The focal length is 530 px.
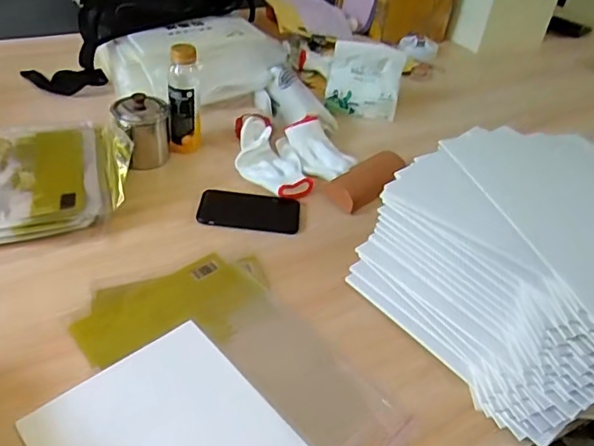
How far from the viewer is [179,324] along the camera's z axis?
0.626 meters

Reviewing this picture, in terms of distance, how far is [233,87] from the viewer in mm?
981

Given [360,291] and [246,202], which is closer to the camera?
[360,291]

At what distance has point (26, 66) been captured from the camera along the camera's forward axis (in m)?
1.043

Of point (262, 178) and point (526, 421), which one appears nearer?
point (526, 421)

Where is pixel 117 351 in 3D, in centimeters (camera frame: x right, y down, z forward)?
(-20.3, 14.6, 59.1)

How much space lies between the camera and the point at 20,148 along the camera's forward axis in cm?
78.7

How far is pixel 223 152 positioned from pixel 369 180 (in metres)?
0.254

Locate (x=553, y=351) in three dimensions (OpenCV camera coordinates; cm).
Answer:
(24.1, 12.1, 50.5)

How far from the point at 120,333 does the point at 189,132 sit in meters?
0.372

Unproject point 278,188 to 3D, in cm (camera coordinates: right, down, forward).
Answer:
(-2.9, -5.2, 80.5)

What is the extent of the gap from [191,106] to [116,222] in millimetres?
228

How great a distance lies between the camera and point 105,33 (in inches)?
38.29

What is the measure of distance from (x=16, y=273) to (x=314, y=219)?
0.411m

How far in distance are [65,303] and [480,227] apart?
1.586ft

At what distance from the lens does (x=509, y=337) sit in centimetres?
54.7

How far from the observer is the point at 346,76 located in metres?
1.007

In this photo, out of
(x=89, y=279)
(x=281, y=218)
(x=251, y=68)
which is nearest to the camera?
(x=89, y=279)

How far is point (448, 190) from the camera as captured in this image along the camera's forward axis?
569 millimetres

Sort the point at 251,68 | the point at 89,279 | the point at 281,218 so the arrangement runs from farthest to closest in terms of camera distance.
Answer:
the point at 251,68 → the point at 281,218 → the point at 89,279

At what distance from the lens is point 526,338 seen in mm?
526

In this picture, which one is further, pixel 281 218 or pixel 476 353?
pixel 281 218

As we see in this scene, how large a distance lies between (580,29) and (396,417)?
1.223m
